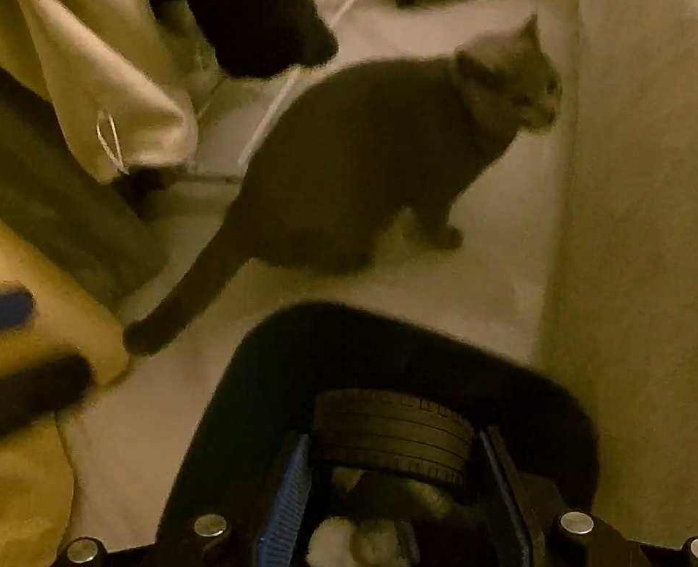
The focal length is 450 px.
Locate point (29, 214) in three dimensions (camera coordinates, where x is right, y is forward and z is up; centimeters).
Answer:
(-39.5, 44.6, 9.3)

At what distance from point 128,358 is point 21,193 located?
0.974 ft

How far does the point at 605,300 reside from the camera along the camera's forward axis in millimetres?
242

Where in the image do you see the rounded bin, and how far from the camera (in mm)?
(219,414), 250 mm

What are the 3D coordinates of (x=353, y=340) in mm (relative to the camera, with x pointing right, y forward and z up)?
(2, 261, -33)

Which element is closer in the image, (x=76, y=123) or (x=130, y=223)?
(x=76, y=123)

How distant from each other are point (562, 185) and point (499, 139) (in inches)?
10.24

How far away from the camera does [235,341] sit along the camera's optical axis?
59.7cm

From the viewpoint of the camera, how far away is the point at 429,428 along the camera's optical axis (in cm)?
10.3

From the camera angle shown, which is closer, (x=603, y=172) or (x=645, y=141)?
(x=645, y=141)

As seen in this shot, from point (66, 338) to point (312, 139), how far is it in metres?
0.39

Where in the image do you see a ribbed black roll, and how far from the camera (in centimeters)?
(394,438), 10.0 centimeters

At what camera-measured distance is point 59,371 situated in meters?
0.10

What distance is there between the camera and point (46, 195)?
452 mm

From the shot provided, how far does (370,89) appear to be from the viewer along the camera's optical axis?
1.324ft

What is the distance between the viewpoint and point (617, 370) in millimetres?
190

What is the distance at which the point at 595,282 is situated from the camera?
28.1 cm

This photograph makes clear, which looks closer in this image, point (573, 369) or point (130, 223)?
point (573, 369)

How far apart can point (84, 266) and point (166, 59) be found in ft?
1.12
